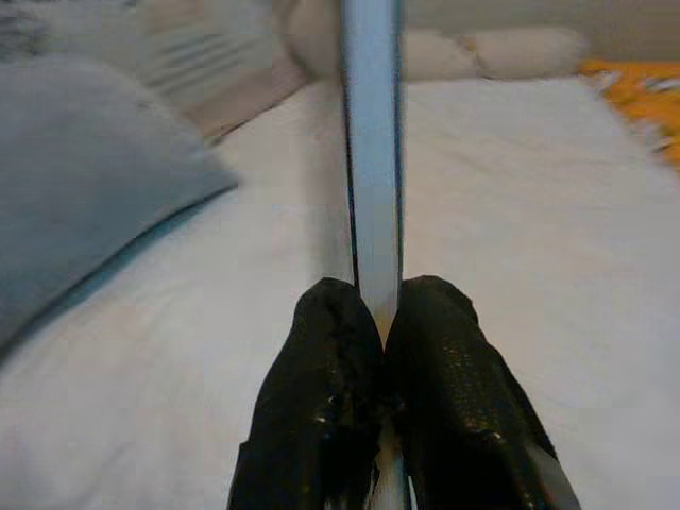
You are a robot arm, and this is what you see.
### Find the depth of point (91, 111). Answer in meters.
0.461 m

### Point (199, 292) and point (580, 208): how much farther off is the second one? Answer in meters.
0.101 m

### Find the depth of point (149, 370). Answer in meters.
0.359 m

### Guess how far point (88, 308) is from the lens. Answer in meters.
0.420 m

